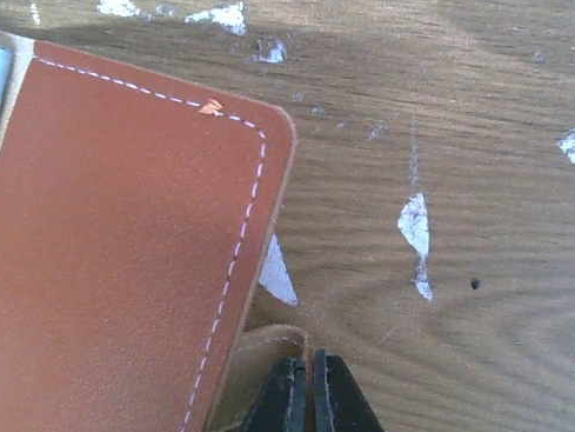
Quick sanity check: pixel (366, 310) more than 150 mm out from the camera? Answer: nope
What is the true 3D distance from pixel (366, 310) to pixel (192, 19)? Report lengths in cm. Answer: 7.3
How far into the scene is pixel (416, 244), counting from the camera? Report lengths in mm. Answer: 98
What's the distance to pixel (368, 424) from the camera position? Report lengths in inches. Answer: 2.5
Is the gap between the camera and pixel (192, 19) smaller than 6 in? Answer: yep
